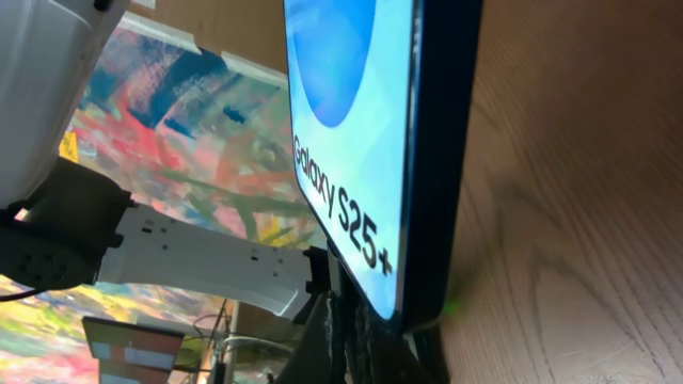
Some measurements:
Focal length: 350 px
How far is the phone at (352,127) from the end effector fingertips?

57 millimetres.

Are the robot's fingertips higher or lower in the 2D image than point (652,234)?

Lower.

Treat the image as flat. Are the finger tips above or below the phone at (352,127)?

Below.

